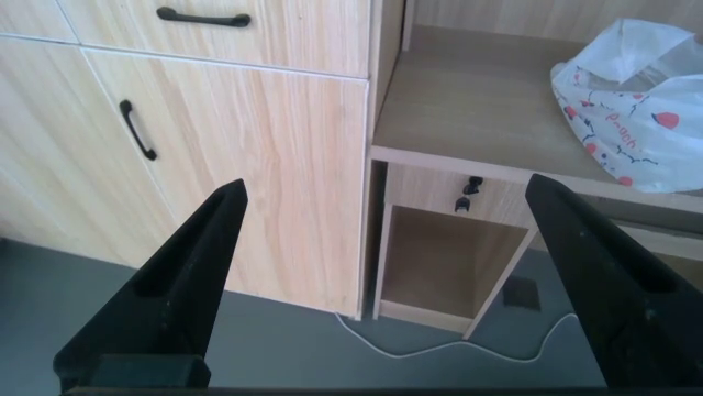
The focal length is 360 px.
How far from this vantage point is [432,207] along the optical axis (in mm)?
653

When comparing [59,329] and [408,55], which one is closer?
[408,55]

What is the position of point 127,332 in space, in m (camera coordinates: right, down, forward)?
(-0.045, 0.025, 0.073)

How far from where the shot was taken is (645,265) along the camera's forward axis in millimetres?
87

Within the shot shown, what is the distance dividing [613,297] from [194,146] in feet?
2.206

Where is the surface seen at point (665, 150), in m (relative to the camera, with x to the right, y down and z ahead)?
(0.411, -0.076, 0.472)

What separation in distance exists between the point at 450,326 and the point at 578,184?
635 millimetres

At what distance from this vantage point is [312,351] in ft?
3.413

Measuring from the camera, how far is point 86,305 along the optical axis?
1.118 m

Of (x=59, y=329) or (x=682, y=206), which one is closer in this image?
(x=682, y=206)

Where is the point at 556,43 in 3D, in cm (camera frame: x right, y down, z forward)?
(45.0, -36.1, 78.8)

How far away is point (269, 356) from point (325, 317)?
7.55 inches

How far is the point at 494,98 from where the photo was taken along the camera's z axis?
65.4cm

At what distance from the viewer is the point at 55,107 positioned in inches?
25.87

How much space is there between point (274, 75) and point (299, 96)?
4.5 centimetres

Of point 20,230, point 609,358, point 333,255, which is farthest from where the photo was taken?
point 20,230

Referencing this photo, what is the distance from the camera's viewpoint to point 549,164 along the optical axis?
21.66 inches

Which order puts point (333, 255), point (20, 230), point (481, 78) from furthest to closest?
point (20, 230) → point (333, 255) → point (481, 78)

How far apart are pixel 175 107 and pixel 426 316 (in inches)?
32.30

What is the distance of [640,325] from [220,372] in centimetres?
110.4

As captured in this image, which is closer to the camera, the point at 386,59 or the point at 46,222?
the point at 386,59

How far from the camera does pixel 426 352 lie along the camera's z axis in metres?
1.042

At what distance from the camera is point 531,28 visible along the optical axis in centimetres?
79.1
